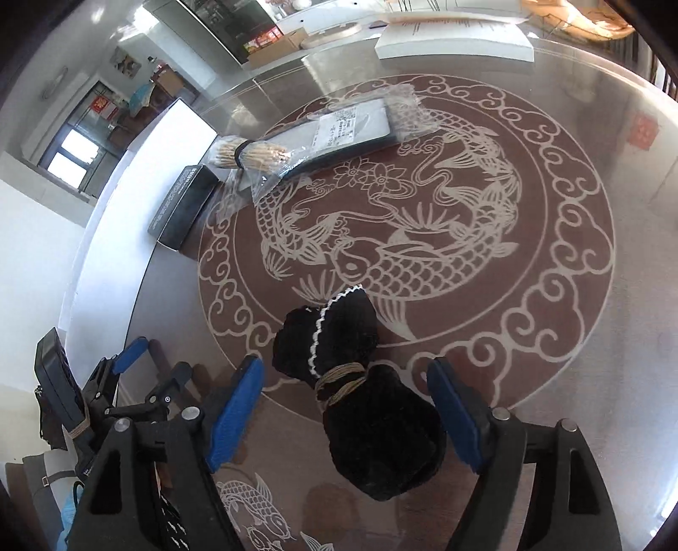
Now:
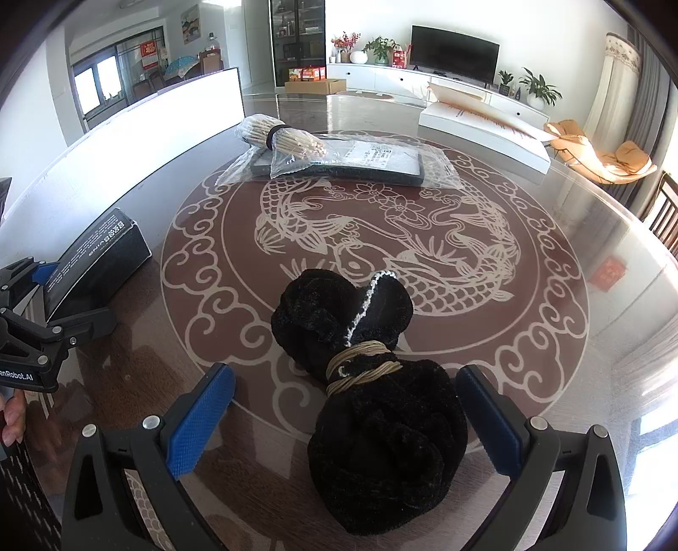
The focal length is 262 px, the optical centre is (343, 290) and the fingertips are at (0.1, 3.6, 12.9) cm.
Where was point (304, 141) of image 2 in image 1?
[265, 156]
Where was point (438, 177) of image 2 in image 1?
[411, 126]
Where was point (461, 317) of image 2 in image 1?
[461, 289]
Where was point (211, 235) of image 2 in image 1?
[232, 277]
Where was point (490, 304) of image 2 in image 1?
[491, 264]
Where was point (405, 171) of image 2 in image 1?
[373, 135]
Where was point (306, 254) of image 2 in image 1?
[309, 269]
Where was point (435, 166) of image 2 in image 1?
[405, 112]
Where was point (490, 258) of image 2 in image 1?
[486, 205]
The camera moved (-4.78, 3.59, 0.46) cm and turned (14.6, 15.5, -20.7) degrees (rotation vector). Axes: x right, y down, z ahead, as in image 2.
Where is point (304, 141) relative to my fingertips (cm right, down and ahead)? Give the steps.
In image 1: (265, 156)
Lens distortion: large, but it has little effect on this depth
Corrected for the turn = (265, 156) rotated by (-14.6, -15.5, 20.7) degrees = (237, 192)
Parallax in x = 237 - 304 = -67 px
Pixels from centre = 237 - 343 = -106 px
Depth = (focal length * move right - pixels from centre * move ahead) / parallax = (262 * (-4.78) - (-106) * 0.46) / (-67) = (-1252.36 - (-48.76)) / (-67) = -1203.6 / (-67) = 18.0 cm
Right of the camera: about -3.1 cm
Down from the camera: about -11.7 cm
From the fingertips = (right, down, depth) - fingertips = (-3.1, -11.7, 18.0) - (0.1, 3.6, 12.9) = (-3.2, -15.3, 5.1) cm
Is that point where the fingertips would close? no
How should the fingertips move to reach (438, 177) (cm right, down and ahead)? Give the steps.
In image 1: (411, 126)
Lens distortion: too large to triangulate
Depth: about 19.9 cm
Right of the camera: about 8.1 cm
Down from the camera: about -9.6 cm
From the fingertips = (right, down, depth) - fingertips = (8.1, -9.6, 19.9) - (0.1, 3.6, 12.9) = (8.0, -13.2, 7.0) cm
Is that point where the fingertips would close? no
